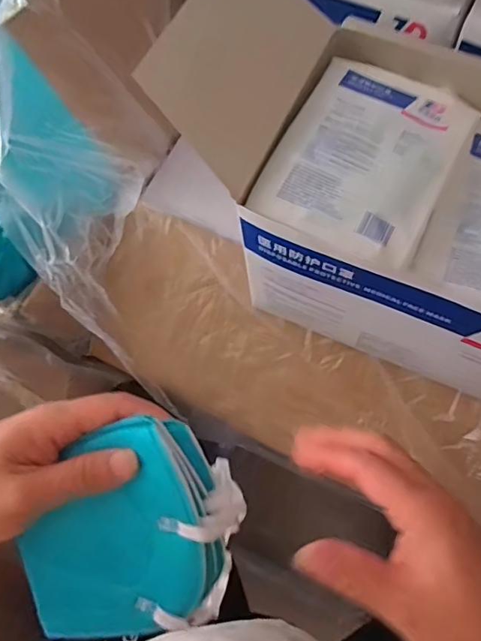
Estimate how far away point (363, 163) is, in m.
0.367
